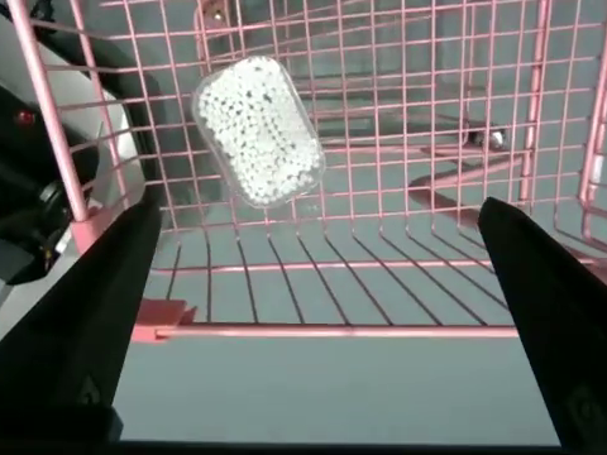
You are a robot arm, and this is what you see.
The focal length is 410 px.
farther object (the surface at column 257, row 191 | the surface at column 5, row 140): The surface at column 5, row 140
the surface at column 257, row 164 depth from viewpoint: 271 mm
depth at the surface at column 57, row 253: 806 mm
depth reading for the surface at column 10, row 168: 706 mm
measured depth of the surface at column 67, row 84: 659 mm
3D distance between the surface at column 57, row 253 and the surface at column 5, row 140: 236 mm
the surface at column 268, row 72 observed depth: 253 mm
straight-line distance the surface at column 67, row 84 to the surface at column 257, row 164: 561 mm
